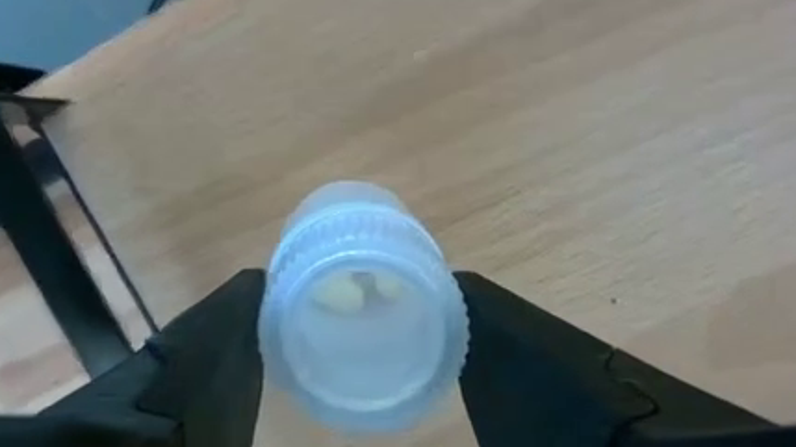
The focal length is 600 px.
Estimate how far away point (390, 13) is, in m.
0.139
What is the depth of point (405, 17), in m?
0.139
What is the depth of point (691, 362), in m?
0.146
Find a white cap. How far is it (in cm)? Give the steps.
Location: (360, 331)
Edges: (267, 288), (467, 329)
Size in pixels = √((467 - 267)² + (329 - 288)²) = 204 px
Actual size ≈ 3.1 cm
Distance from the camera = focal length × actual size / size in pixels = 600 × 3.1 / 204 = 9.1 cm
